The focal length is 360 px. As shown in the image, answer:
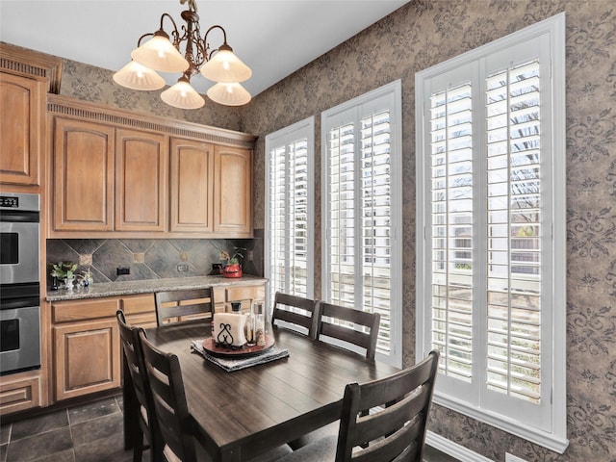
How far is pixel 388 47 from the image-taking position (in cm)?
264

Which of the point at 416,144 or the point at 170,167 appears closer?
the point at 416,144

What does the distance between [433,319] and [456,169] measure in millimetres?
930

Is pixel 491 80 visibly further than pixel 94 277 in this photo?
No

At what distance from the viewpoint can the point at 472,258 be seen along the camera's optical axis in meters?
2.08

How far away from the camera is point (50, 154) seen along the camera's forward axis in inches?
117

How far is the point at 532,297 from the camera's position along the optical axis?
1845mm

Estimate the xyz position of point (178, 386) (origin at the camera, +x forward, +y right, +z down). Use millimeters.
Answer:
(1194, -425, 511)

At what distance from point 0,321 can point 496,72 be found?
11.6ft

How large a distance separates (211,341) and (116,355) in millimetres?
1611

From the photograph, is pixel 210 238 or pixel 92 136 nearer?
pixel 92 136

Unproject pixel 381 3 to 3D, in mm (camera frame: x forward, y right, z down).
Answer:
(2484, 503, -1556)

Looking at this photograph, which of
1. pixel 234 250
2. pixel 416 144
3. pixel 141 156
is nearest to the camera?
pixel 416 144

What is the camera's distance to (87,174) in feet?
10.3

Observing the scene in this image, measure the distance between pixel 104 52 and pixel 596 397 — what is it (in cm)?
422

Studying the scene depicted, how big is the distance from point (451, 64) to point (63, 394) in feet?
11.8

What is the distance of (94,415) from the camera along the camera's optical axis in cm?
274

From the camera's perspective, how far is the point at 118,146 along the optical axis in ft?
10.9

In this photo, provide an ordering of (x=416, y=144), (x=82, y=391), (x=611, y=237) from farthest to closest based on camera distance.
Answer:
(x=82, y=391), (x=416, y=144), (x=611, y=237)

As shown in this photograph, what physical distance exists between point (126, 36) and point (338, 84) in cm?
177

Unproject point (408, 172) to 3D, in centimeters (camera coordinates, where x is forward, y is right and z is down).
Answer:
(246, 68, -39)

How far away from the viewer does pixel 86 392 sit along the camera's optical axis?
2873 mm

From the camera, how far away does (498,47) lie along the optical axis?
2.01 m
